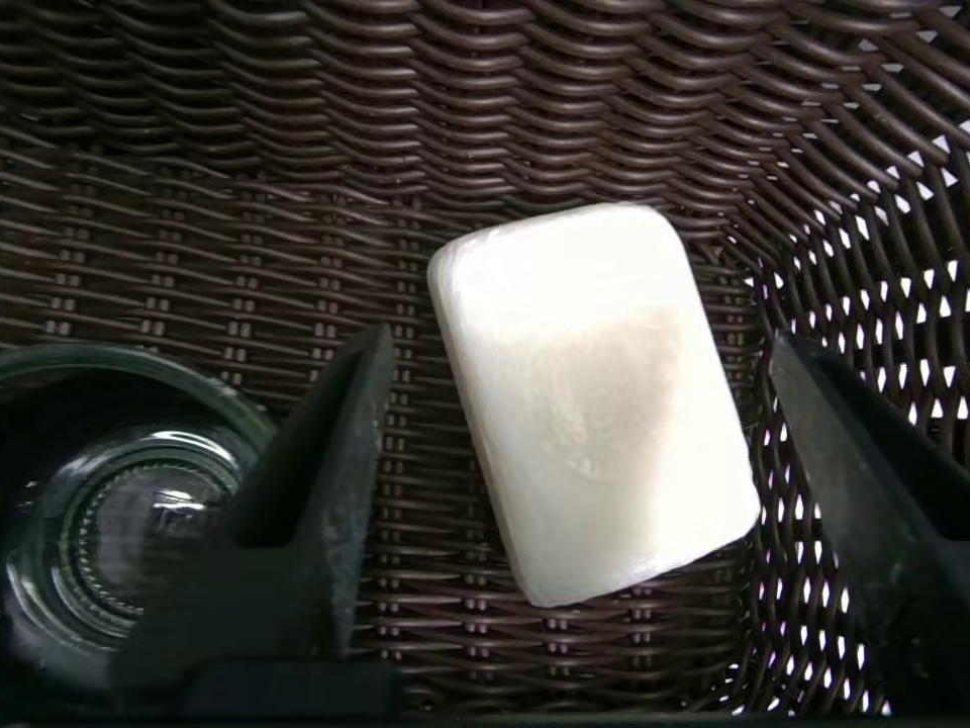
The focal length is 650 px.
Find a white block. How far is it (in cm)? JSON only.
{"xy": [591, 404], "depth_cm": 15.6}
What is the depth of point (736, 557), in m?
0.186
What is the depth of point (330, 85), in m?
0.145
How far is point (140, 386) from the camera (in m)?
0.124
